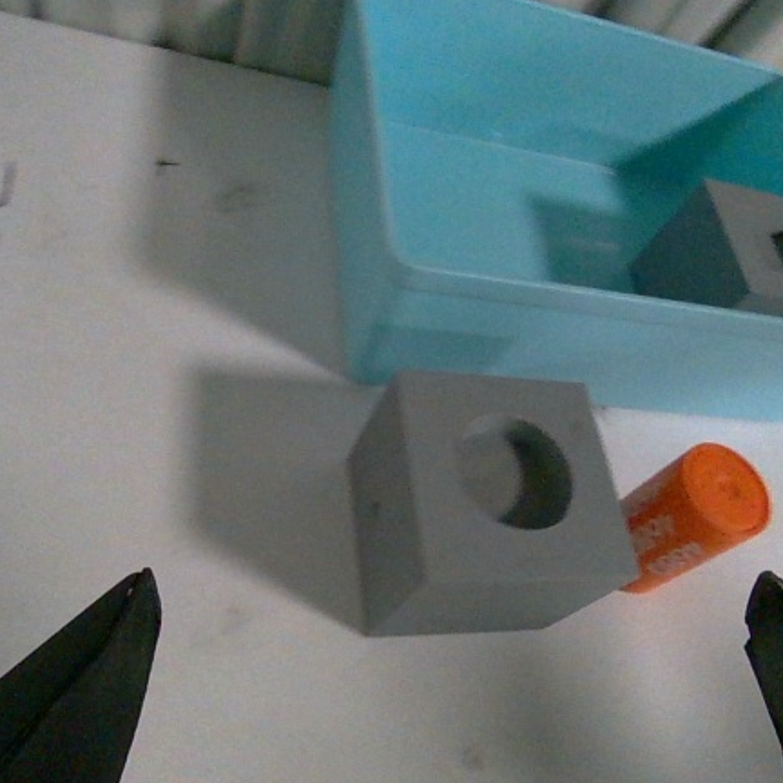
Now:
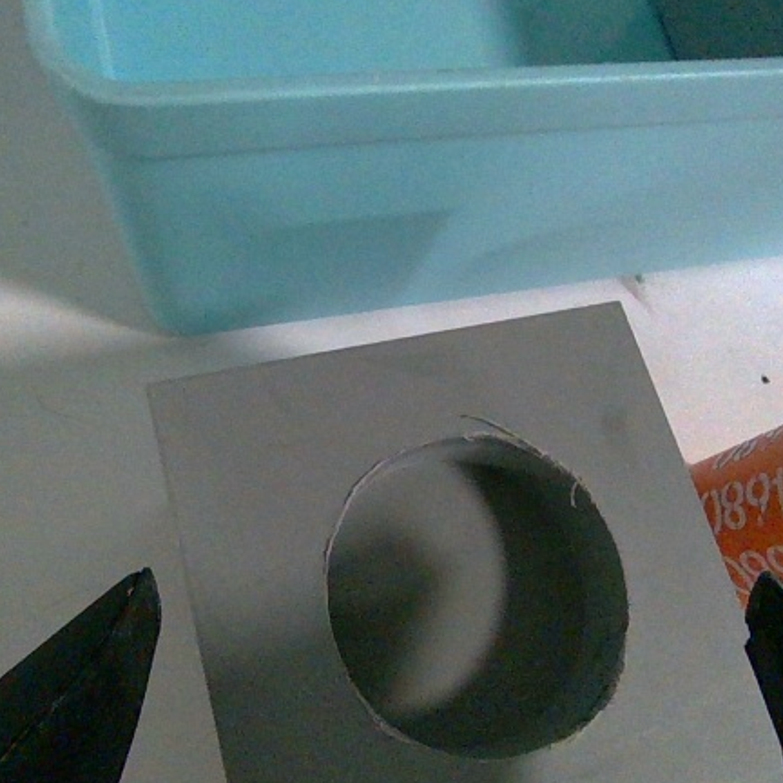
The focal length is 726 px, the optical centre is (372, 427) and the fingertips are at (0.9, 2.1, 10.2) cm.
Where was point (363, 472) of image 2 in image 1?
[474, 417]
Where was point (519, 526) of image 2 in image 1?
[527, 466]
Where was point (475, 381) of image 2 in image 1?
[521, 398]
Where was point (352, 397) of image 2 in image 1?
[472, 392]
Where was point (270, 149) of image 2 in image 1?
[450, 295]
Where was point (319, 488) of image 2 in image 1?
[457, 418]
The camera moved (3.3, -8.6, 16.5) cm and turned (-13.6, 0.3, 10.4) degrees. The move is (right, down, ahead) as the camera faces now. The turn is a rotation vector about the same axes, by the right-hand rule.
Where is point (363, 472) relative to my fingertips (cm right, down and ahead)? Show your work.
Match in image 1: (474, 417)
Lens distortion: small
Corrected for the turn = (474, 417) rotated by (13.6, -0.3, -10.4) degrees = (454, 223)
Shift in y = 223 - 472 = -249 px
Pixels from centre = 223 - 427 = -204 px
Depth = (focal length · move down - pixels from centre · move ahead) / shift = (726 · (-8.6) - (-204) · 16.5) / (-249) = (-6243.6 - (-3366)) / (-249) = -2877.6 / (-249) = 11.6 cm
Right of the camera = (x - centre x) · depth / focal length = (363 - 372) · 11.6 / 726 = -0.1 cm
Down from the camera = (y - centre y) · depth / focal length = (472 - 427) · 11.6 / 726 = 0.7 cm
Offset = (right, down, depth) - fingertips = (-0.1, 0.7, 11.6) - (0.9, 2.1, 10.2) = (-1.0, -1.4, 1.4) cm
Between the fingers? no
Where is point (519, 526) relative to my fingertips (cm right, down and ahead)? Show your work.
Match in image 1: (527, 466)
Lens distortion: small
Corrected for the turn = (527, 466) rotated by (13.6, -0.3, -10.4) degrees = (515, 264)
Shift in y = 264 - 526 = -262 px
Pixels from centre = 264 - 427 = -163 px
Depth = (focal length · move down - pixels from centre · move ahead) / shift = (726 · (-8.6) - (-163) · 16.5) / (-262) = (-6243.6 - (-2689.5)) / (-262) = -3554.1 / (-262) = 13.6 cm
Right of the camera = (x - centre x) · depth / focal length = (519 - 372) · 13.6 / 726 = 2.8 cm
Down from the camera = (y - centre y) · depth / focal length = (526 - 427) · 13.6 / 726 = 1.9 cm
Offset = (right, down, depth) - fingertips = (2.8, 1.9, 13.6) - (0.9, 2.1, 10.2) = (1.9, -0.2, 3.4) cm
Between the fingers? no
